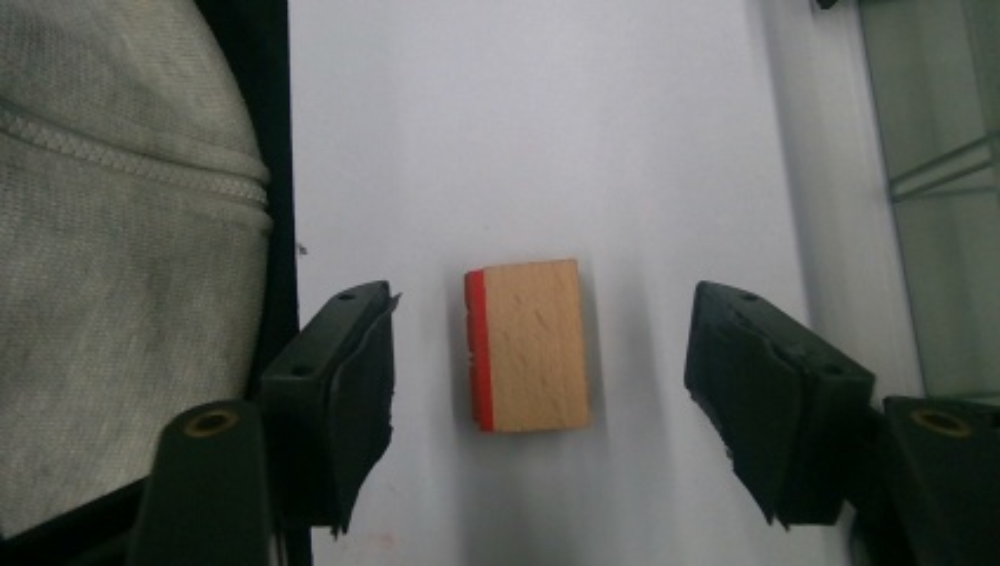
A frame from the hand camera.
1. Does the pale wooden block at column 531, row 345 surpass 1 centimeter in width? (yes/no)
Yes
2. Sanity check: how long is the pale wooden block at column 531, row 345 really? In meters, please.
~0.04 meters
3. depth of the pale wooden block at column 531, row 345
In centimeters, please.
~11 centimeters
